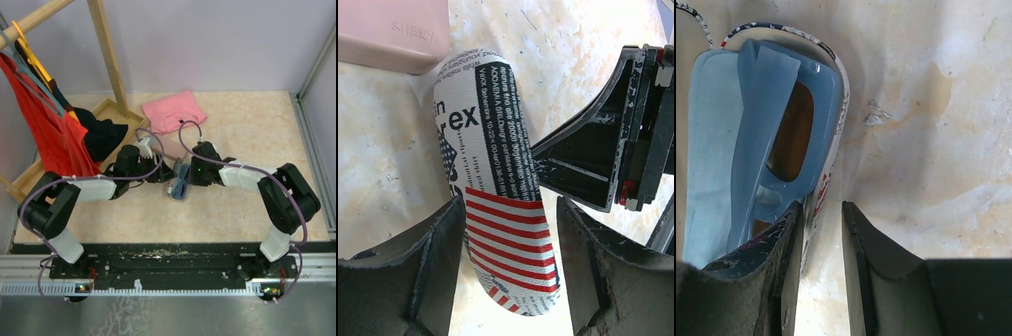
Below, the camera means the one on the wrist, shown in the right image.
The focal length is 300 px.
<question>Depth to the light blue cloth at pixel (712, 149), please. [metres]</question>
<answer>0.141 metres</answer>
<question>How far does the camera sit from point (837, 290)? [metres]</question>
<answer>0.179 metres</answer>
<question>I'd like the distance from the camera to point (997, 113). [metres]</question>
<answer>0.118 metres</answer>
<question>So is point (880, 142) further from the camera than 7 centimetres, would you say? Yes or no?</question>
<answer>yes</answer>
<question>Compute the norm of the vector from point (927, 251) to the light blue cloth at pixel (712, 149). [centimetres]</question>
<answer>11.5 centimetres</answer>
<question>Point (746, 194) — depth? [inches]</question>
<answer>5.4 inches</answer>
